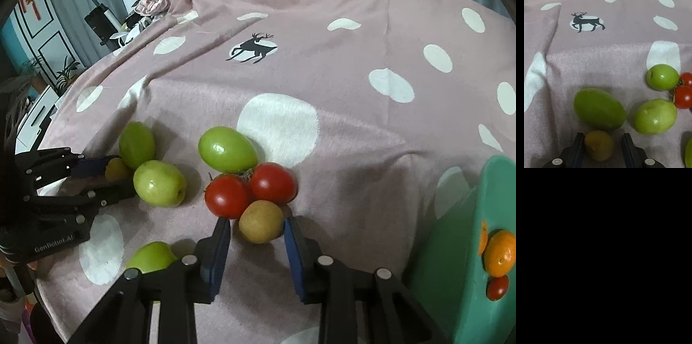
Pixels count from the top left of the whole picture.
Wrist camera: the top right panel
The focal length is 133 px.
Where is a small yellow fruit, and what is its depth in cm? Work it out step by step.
Location: (598, 145)
Edges: (589, 132), (609, 158)
Span in the image = sqrt((609 - 589)^2 + (158 - 132)^2) = 33 px
Actual span: about 2.7 cm
Distance from the camera = focal length * actual span / span in the image = 133 * 2.7 / 33 = 10.9 cm
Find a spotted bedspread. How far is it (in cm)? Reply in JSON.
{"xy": [604, 46], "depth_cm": 15.6}
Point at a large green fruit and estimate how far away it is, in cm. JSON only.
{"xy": [599, 109], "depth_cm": 11.1}
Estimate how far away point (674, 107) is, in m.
0.118
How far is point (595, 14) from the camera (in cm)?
26.0
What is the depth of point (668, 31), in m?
0.246
